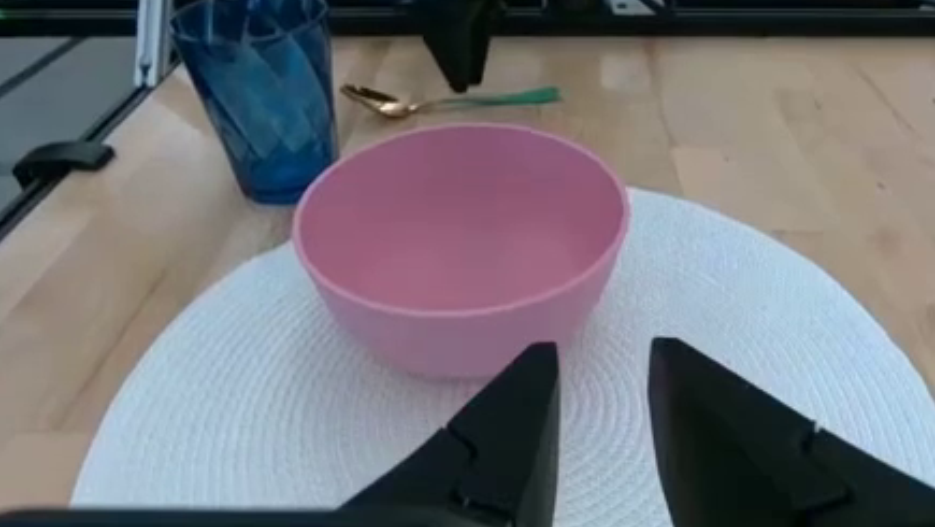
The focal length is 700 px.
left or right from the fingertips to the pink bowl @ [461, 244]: left
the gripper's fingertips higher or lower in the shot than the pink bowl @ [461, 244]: lower
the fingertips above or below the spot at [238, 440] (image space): above
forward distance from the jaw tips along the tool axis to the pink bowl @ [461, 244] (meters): 0.268
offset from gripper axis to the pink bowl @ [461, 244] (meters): left 0.051, then down 0.079
